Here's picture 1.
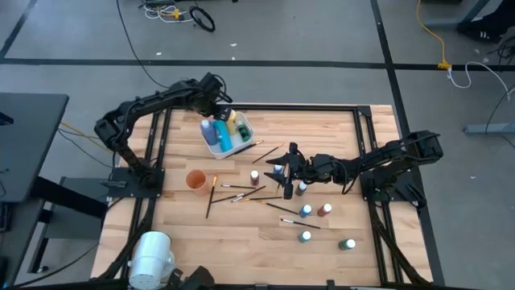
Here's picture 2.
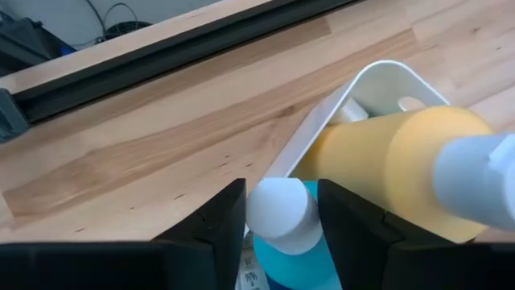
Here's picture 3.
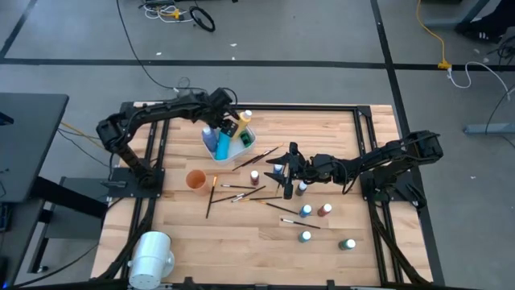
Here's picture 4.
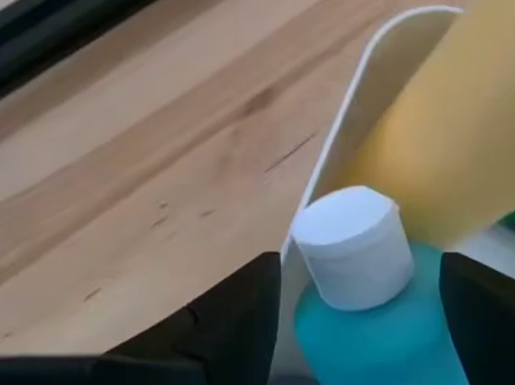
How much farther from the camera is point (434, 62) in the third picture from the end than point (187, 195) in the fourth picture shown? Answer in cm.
4.2cm.
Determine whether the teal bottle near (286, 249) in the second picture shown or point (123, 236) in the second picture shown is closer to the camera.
The teal bottle near (286, 249) in the second picture shown.
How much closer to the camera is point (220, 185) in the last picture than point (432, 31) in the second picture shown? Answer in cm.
4.2cm.
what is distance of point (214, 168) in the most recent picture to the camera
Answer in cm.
Approx. 20.3cm.
